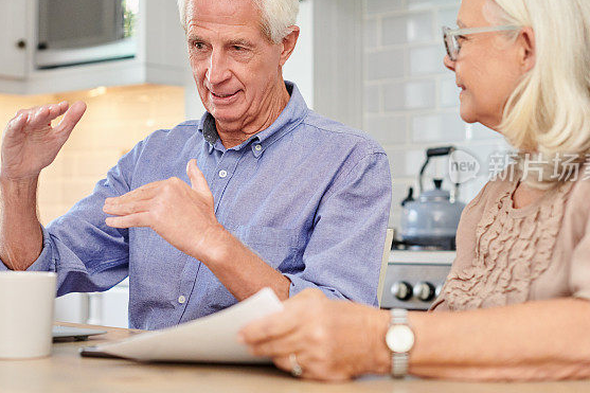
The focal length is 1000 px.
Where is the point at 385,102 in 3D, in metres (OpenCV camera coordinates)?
(0.32, -0.34, 3.57)

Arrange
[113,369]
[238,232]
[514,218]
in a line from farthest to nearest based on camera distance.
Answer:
[238,232]
[514,218]
[113,369]

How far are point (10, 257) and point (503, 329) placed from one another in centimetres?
100

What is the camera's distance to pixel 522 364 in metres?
1.04

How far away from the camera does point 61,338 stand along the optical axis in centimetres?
139

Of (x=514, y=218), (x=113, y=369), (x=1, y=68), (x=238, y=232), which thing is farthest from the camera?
(x=1, y=68)

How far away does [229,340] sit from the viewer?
1.04m

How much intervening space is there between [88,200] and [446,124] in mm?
1729

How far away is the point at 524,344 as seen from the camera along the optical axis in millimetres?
1035

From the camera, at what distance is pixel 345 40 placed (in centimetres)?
352

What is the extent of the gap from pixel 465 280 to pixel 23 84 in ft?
9.77

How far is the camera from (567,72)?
1.27 meters

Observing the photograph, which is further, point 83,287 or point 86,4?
point 86,4

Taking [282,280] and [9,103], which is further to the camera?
[9,103]

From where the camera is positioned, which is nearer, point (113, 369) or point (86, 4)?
point (113, 369)

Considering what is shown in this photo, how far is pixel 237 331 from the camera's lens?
1021 mm

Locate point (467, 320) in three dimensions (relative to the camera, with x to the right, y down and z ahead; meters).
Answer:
(0.18, 0.13, 1.05)

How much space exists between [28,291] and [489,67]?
671 millimetres

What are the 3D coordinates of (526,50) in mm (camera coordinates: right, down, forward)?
(306, -193, 1322)

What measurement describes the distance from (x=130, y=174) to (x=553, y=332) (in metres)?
1.19

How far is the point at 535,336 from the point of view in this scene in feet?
3.41

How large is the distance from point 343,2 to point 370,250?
199 cm

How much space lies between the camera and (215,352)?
42.4 inches
